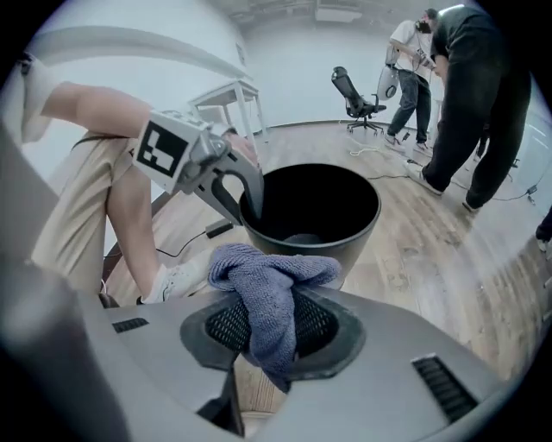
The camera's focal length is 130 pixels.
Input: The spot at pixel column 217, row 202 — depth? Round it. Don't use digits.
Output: Eight inches
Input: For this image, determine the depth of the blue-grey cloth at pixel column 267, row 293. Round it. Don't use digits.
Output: Three inches
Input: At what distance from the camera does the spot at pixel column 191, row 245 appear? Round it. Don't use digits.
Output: Twenty inches
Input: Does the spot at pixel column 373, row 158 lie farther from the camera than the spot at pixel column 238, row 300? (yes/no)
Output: Yes
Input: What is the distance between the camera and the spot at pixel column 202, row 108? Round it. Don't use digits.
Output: Forty-six inches
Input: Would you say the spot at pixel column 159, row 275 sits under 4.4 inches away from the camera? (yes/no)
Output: No
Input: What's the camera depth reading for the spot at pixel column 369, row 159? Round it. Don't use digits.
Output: Thirty-four inches
